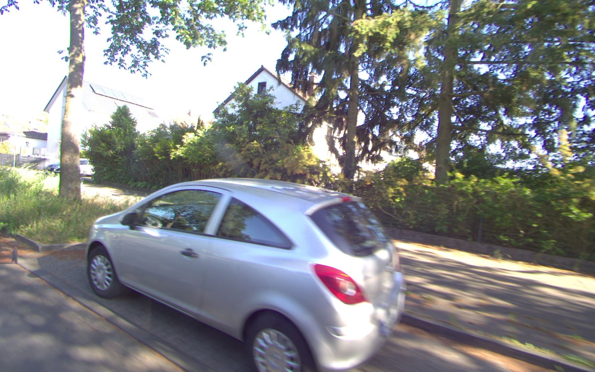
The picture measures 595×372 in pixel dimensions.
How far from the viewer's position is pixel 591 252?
259 inches

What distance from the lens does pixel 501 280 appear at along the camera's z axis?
5.20 metres

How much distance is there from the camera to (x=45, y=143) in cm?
4115

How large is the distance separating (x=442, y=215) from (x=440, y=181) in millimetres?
887

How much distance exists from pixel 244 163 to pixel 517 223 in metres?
8.50

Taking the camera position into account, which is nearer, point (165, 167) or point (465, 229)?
point (465, 229)

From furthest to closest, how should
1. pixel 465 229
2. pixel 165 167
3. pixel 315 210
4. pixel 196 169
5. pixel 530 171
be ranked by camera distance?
pixel 165 167, pixel 196 169, pixel 530 171, pixel 465 229, pixel 315 210

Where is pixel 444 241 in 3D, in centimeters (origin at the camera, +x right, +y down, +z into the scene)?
(373, 116, 782)

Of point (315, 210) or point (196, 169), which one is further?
point (196, 169)

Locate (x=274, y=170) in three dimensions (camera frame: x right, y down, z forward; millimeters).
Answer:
(-823, -779, 10344)

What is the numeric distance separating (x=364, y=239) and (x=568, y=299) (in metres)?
4.00

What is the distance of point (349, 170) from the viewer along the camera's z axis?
11682 millimetres

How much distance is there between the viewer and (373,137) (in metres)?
14.6

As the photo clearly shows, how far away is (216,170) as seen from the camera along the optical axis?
1154 cm

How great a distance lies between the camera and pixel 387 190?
30.9 ft

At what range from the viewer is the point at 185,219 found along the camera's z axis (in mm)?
3326

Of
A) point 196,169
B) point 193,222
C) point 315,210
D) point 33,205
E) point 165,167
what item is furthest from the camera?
point 165,167

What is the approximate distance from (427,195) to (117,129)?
1676cm

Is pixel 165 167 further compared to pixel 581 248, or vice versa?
pixel 165 167

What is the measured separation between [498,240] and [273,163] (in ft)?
22.4

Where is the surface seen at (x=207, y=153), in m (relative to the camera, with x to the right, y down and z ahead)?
(-3.48, -1.50, 11.70)

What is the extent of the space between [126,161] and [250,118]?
24.2 ft

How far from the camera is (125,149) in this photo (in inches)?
600
